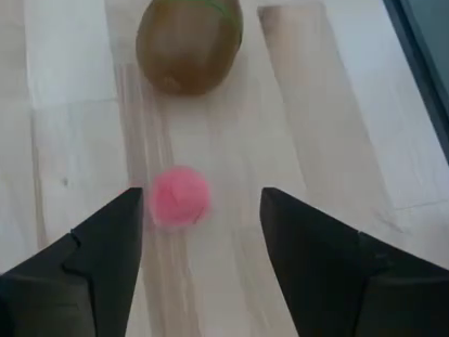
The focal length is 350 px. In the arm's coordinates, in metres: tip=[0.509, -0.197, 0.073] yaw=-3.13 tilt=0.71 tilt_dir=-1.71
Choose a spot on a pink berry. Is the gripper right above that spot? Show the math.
Pink berry: pixel (179, 196)
Going straight down, the gripper lands at: (181, 228)
Offset right in the picture ≈ -0.002 m
Offset up in the picture ≈ 0.013 m
Picture right, in the arm's axes = (cos(yaw), sin(yaw)) = (cos(-3.13), sin(-3.13)) = (-1.000, -0.012)
Picture up, in the arm's axes = (-sin(yaw), cos(yaw)) = (0.012, -1.000)
Move = offset right * picture right + offset up * picture up = -0.002 * (-1.000, -0.012) + 0.013 * (0.012, -1.000) = (0.002, -0.013) m
Target = tip + move = (0.509, -0.197) + (0.002, -0.013) = (0.511, -0.210) m
Length of the move = sqrt(0.002^2 + (-0.013)^2) = 0.013 m
Lined up (within 0.02 m)? 0.013 < 0.02, so yes
